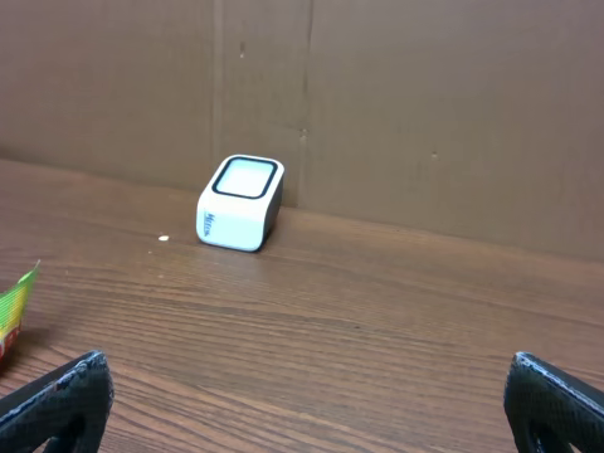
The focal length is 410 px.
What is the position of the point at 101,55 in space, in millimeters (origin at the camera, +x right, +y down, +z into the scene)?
(-323, -275, 655)

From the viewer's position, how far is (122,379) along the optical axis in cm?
32.3

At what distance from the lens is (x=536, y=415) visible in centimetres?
8.1

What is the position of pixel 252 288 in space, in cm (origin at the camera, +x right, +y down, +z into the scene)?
(-5.5, 6.8, 45.1)

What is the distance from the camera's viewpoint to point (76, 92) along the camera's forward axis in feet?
2.270

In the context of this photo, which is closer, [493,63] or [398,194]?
[493,63]

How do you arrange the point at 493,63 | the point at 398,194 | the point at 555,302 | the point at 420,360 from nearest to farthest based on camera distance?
the point at 420,360 → the point at 555,302 → the point at 493,63 → the point at 398,194

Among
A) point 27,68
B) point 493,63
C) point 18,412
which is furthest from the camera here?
point 27,68

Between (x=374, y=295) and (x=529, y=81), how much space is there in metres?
0.342

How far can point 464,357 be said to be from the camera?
1.234 feet

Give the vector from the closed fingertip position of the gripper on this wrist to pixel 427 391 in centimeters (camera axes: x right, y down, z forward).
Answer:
(10.3, 10.2, 24.1)

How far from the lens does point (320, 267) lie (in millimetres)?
505

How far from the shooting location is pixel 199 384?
12.78 inches

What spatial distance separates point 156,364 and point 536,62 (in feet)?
1.811

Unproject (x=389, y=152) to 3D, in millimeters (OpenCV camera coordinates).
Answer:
(128, -108, 598)

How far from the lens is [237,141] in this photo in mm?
652

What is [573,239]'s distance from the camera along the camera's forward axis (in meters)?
0.579

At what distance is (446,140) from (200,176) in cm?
39.5

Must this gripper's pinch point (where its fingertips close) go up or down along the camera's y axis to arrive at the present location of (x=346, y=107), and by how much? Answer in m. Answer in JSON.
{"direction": "up", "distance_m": 0.206}

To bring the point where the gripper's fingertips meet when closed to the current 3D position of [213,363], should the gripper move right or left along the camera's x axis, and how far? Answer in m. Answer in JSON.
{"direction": "left", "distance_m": 0.076}

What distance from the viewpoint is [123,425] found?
286 mm

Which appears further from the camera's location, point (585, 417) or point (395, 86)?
point (395, 86)

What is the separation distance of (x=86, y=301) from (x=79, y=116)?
1.431 ft

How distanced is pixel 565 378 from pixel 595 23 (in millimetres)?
568

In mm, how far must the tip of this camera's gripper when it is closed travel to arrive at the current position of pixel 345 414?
242

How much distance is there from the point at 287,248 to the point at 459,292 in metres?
0.219

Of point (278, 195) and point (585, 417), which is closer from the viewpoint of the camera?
point (585, 417)
